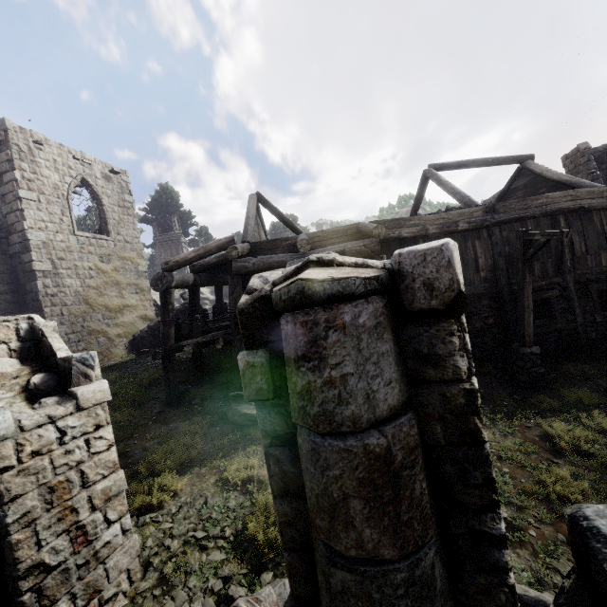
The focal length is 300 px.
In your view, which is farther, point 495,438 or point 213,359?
point 213,359

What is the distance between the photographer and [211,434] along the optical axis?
7.89m

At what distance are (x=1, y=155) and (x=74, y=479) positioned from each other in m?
15.3

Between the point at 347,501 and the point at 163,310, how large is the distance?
9.38 metres

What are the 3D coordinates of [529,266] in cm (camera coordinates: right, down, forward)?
(660, -109, 885)

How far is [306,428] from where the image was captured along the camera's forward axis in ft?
5.07

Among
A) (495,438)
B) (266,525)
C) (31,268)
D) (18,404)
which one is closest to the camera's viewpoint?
(18,404)

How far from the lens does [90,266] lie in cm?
1480

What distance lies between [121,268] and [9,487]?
50.1ft

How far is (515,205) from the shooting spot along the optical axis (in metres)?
11.2

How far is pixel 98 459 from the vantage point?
4.17 metres

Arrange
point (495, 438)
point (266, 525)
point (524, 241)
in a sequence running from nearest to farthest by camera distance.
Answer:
point (266, 525) < point (495, 438) < point (524, 241)

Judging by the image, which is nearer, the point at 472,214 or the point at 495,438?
the point at 495,438

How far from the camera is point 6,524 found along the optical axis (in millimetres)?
3246

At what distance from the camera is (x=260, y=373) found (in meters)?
1.88

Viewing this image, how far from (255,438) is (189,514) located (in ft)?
7.47

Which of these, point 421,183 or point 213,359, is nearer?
point 213,359

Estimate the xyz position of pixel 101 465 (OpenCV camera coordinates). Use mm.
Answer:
(-2791, 2239, 4203)

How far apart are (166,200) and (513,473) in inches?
1941

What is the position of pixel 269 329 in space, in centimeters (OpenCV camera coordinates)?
(-21, 16, 187)

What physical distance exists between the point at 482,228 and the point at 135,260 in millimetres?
17455

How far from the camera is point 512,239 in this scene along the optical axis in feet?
36.9

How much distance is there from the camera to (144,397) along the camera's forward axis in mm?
10617
